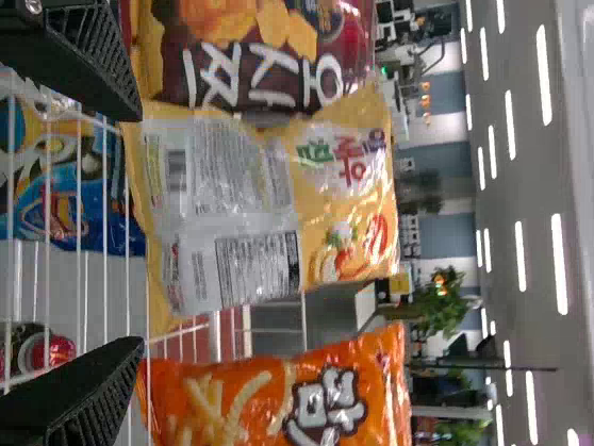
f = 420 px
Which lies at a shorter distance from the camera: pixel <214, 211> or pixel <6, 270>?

pixel <214, 211>

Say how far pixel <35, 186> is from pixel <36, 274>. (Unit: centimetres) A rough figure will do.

about 9 centimetres

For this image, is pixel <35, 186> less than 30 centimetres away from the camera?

nope

